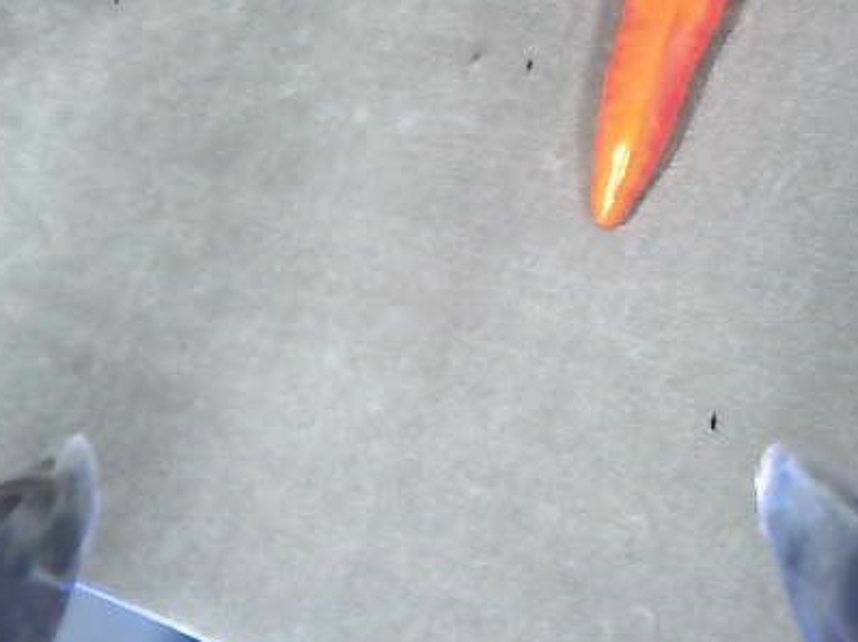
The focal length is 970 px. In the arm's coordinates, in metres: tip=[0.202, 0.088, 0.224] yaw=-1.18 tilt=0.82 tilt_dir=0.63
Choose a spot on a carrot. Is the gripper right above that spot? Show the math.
Carrot: pixel (667, 39)
Where the gripper would land: (588, 618)
Offset right in the picture ≈ 0.045 m
Offset up in the picture ≈ 0.200 m
Picture right, in the arm's axes = (cos(yaw), sin(yaw)) = (cos(-1.18), sin(-1.18)) = (0.381, -0.925)
Picture up, in the arm's axes = (-sin(yaw), cos(yaw)) = (0.925, 0.381)
Move = offset right × picture right + offset up × picture up = 0.045 × (0.381, -0.925) + 0.200 × (0.925, 0.381) = (0.202, 0.035) m
New position = tip + move = (0.202, 0.088) + (0.202, 0.035) = (0.404, 0.123) m
Length of the move = √(0.202² + 0.035²) = 0.205 m
Lined up (within 0.02 m)? 0.205 ≥ 0.02, so no
